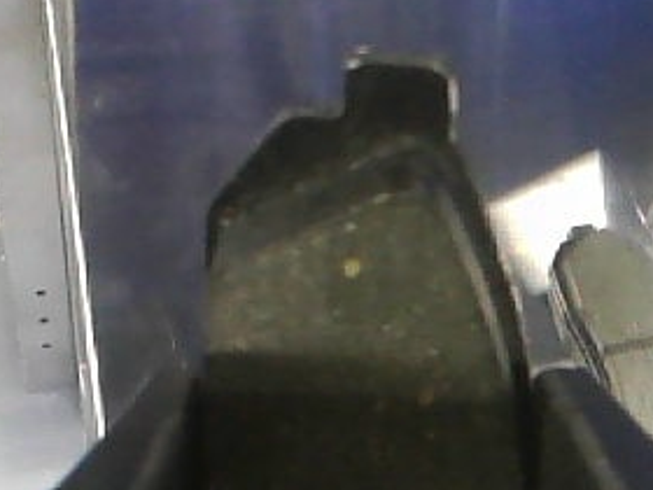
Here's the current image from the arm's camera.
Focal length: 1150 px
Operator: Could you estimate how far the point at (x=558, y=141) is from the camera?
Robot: 17.7 inches
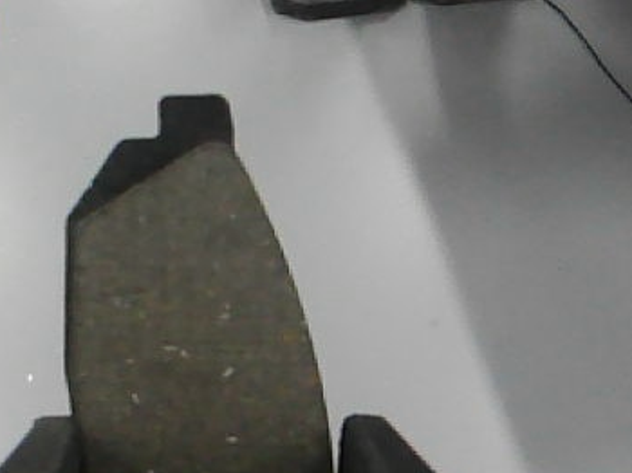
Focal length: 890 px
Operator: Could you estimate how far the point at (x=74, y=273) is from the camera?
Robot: 5.1 inches
